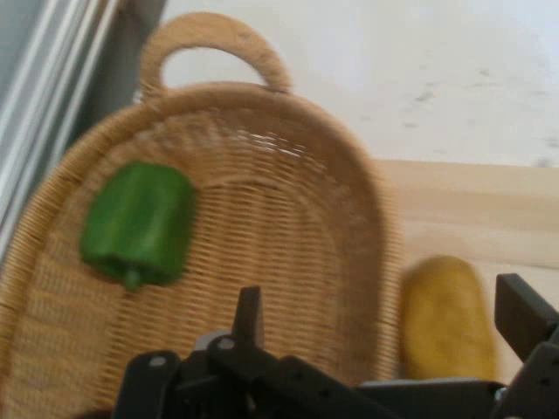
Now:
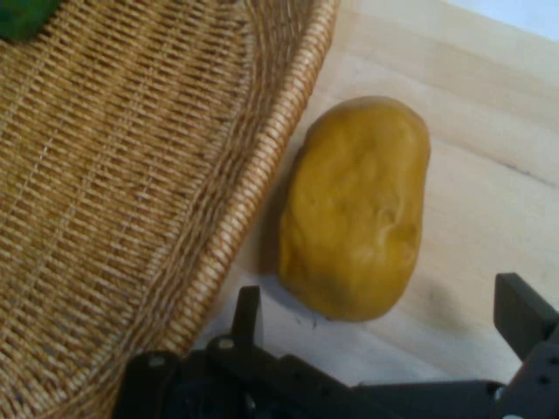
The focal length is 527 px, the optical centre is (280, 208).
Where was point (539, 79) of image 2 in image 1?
[534, 197]
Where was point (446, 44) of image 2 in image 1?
[461, 191]
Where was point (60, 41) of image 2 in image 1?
[198, 274]
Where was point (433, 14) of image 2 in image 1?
[443, 172]
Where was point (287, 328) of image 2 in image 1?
out of view
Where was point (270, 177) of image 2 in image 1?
[400, 349]
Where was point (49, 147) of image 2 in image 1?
hidden
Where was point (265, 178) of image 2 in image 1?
[397, 352]
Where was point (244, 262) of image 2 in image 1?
hidden
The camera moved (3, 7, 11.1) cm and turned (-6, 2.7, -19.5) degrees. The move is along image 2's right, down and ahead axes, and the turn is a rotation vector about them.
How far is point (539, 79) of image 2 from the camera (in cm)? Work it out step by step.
Match in image 1: (534, 197)
Lens distortion: small
With the camera's turn undone = (534, 197) rotated by (6, -2.7, 19.5) degrees = (503, 223)
Shift in y = 223 - 79 = 144 px
Pixels from centre = 223 - 208 = 15 px
Depth = (focal length * move down - pixels from centre * move ahead) / shift = (527 * 7 - 15 * 11.1) / 144 = (3689 - 166.5) / 144 = 3522.5 / 144 = 24.5 cm
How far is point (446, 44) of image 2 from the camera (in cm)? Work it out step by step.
Match in image 1: (461, 191)
Lens distortion: small
With the camera's turn undone = (461, 191) rotated by (6, -2.7, 19.5) degrees = (439, 194)
Shift in y = 194 - 44 = 150 px
Pixels from centre = 194 - 208 = -14 px
Depth = (focal length * move down - pixels from centre * move ahead) / shift = (527 * 7 - (-14) * 11.1) / 150 = (3689 - (-155.4)) / 150 = 3844.4 / 150 = 25.6 cm
